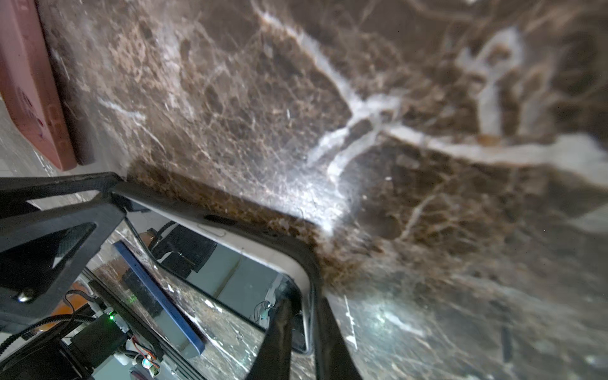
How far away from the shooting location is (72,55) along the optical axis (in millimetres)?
125

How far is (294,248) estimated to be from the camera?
0.300 feet

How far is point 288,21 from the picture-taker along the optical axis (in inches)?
2.44

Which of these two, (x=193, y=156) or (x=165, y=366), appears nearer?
(x=193, y=156)

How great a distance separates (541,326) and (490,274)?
2.0 centimetres

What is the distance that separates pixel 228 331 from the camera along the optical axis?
185 mm

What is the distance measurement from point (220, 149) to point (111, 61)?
3.04 inches

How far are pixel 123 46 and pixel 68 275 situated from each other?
0.445 ft

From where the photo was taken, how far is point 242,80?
77 millimetres

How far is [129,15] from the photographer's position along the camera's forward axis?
0.091 meters

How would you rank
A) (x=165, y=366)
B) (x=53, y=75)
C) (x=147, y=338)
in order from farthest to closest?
1. (x=165, y=366)
2. (x=147, y=338)
3. (x=53, y=75)

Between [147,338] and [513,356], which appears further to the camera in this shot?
[147,338]

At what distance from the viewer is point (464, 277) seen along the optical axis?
6.8 centimetres

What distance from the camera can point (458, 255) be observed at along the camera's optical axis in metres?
0.066

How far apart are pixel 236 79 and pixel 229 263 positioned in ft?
0.267

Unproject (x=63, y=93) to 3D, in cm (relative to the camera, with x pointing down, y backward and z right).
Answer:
(-6.4, -15.1, -17.2)

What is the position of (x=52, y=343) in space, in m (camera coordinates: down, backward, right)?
(0.227, -0.332, -0.394)

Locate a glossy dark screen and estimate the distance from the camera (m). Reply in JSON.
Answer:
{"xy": [230, 273], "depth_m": 0.113}

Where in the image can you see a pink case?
[29, 89]
